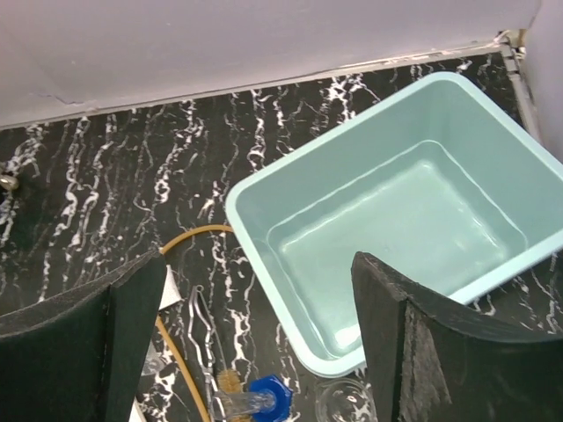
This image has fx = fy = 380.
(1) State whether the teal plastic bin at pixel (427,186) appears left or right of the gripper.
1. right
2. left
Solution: 1
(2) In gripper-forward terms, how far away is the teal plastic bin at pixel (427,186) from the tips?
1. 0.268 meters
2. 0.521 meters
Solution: 1
